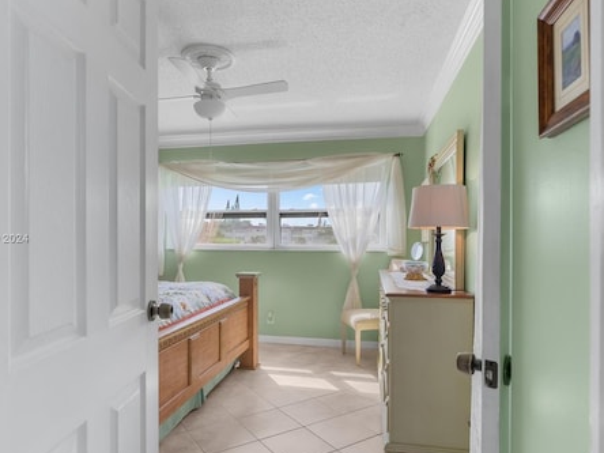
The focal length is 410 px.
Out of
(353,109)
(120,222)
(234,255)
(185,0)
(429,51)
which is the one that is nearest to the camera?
(120,222)

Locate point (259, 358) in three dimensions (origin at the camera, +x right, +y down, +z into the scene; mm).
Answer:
(-442, 1354, 4134)

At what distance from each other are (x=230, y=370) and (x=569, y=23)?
11.6ft

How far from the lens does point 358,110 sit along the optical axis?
4.01 metres

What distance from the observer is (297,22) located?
2343 mm

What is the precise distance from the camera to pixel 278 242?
16.1 ft

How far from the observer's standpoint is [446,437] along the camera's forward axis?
2161 millimetres

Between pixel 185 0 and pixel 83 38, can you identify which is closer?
pixel 83 38

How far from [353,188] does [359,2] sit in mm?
2561

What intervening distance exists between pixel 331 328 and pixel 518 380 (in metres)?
3.78

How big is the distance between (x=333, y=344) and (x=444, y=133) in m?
2.58

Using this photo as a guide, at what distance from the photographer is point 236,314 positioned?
11.5ft

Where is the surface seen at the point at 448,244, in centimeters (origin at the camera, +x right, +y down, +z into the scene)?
(108, 13, 307)

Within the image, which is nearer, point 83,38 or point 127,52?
point 83,38

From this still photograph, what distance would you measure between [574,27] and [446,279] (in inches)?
92.7

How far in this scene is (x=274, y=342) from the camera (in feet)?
15.6

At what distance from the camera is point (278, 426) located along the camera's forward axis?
2.60 m

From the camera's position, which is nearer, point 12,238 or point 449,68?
point 12,238

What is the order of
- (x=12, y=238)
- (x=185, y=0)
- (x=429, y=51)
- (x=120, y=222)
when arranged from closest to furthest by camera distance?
(x=12, y=238)
(x=120, y=222)
(x=185, y=0)
(x=429, y=51)

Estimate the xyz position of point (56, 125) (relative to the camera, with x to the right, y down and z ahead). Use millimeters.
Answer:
(-522, -213, 859)

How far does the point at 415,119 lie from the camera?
4.27 m

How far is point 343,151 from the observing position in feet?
15.3

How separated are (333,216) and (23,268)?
13.1 feet
